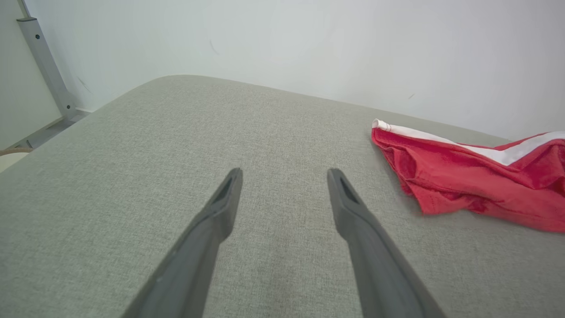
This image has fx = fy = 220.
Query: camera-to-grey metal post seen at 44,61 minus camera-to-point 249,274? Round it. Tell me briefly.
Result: Estimated 44 cm.
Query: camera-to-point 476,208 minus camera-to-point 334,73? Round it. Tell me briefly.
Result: Estimated -35 cm.
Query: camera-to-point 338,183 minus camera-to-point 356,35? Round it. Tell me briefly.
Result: Estimated -43 cm.
